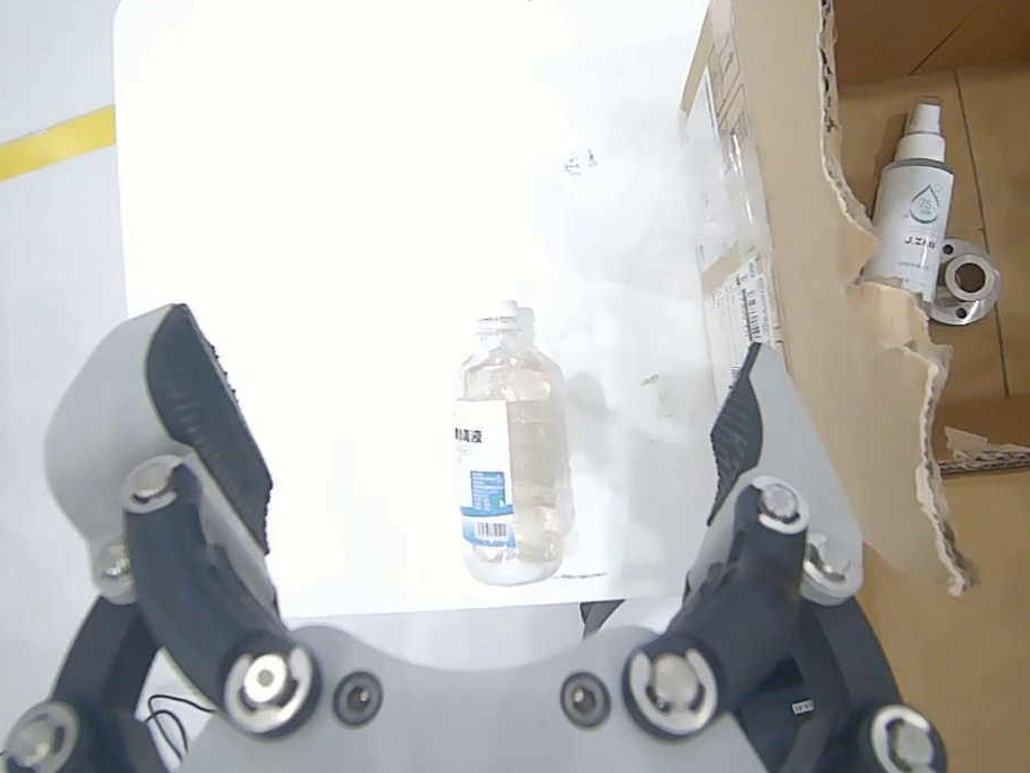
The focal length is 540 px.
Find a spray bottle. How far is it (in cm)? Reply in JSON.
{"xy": [913, 194], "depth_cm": 31.1}
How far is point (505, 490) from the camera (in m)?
0.251
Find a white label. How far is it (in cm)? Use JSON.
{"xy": [479, 421], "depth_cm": 25.4}
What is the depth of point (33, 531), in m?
1.197
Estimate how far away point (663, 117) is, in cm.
38.8
